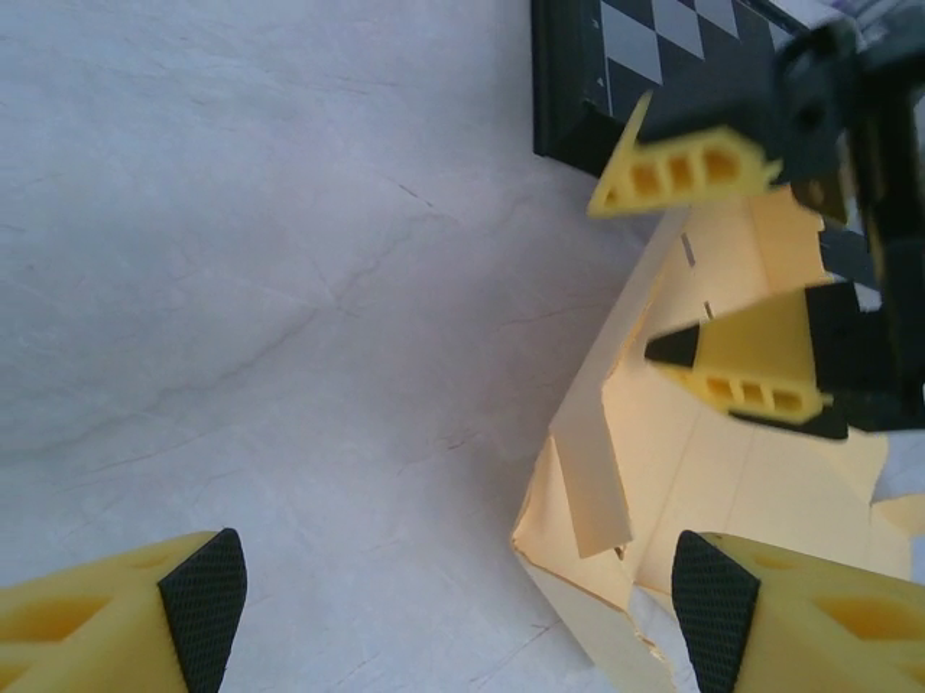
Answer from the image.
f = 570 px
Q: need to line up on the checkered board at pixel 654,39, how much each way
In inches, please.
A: right by 4.5 inches, up by 3.5 inches
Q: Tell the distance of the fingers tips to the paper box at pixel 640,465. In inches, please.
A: 7.7 inches
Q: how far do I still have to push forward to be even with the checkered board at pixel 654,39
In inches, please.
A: 11.6 inches
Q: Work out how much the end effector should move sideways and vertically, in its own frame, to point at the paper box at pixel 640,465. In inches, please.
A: right by 3.4 inches, down by 3.7 inches
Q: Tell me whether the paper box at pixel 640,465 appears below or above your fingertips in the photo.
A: above
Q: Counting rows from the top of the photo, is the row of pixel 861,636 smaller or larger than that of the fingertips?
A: larger
